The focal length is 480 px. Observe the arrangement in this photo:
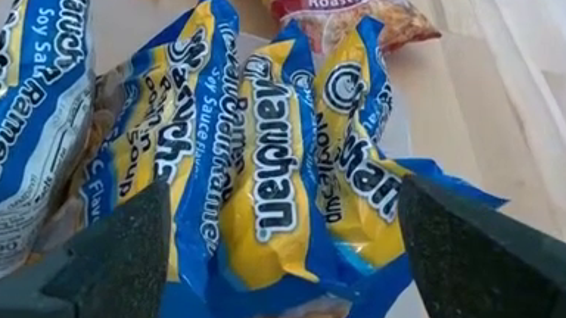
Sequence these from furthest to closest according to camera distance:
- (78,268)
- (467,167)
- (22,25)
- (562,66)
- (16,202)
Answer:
(562,66), (467,167), (22,25), (16,202), (78,268)

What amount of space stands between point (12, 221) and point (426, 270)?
0.399 ft

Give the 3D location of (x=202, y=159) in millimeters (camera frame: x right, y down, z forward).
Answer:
(-28, 0, 165)

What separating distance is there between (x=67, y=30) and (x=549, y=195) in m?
0.321

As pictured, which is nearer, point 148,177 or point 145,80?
point 148,177

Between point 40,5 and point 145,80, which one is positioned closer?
point 40,5

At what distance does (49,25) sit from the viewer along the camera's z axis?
163 millimetres

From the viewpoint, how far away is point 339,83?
0.708ft

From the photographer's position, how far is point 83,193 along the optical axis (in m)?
0.185

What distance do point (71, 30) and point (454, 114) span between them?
284mm

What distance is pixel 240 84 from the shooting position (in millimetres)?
206

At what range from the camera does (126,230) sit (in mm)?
78

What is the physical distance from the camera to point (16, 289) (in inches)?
2.33

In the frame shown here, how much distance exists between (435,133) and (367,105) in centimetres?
16.3

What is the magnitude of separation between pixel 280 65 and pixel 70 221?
0.380 ft

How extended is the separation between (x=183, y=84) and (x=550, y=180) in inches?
11.32

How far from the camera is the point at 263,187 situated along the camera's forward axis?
0.558ft

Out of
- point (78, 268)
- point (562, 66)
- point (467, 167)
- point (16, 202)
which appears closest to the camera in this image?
point (78, 268)

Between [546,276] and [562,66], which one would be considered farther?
[562,66]

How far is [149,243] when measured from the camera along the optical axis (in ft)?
0.283

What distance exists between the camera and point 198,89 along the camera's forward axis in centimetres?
18.3

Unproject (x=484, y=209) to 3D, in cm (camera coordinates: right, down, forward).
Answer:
(3.5, 0.9, 9.1)

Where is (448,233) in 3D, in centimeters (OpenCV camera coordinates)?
(2.8, 1.3, 8.6)
